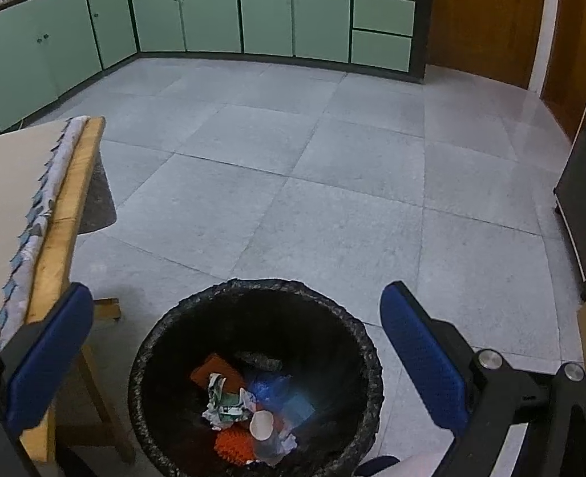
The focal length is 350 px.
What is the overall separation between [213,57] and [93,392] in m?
2.28

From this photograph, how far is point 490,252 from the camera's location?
0.98 meters

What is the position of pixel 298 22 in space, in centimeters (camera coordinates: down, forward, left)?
(-128.1, 181.5, -7.4)

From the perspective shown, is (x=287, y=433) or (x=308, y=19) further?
(x=308, y=19)

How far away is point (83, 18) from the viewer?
1.62 meters

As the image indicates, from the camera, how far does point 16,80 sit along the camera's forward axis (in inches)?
53.13

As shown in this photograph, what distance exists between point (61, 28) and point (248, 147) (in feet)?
5.00

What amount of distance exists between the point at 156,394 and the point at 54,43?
213.0 centimetres

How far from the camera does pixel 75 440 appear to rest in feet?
1.74

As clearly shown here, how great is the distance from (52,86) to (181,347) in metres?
2.00

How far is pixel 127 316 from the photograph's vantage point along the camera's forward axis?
2.639 feet

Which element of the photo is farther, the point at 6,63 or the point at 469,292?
the point at 6,63

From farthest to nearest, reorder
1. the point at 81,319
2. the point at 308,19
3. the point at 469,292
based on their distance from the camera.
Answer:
the point at 308,19 → the point at 469,292 → the point at 81,319

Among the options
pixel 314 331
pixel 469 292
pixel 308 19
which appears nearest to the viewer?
pixel 314 331

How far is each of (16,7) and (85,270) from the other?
5.297 ft

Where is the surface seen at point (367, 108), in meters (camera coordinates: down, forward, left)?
(-0.624, 1.620, -0.382)

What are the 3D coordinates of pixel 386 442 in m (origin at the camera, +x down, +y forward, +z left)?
(0.426, 0.622, -0.206)

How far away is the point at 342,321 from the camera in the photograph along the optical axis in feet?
1.64

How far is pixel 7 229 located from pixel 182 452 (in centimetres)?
38.0

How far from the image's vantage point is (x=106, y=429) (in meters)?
0.51

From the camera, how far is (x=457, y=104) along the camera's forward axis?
5.618 feet

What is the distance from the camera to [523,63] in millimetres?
1926
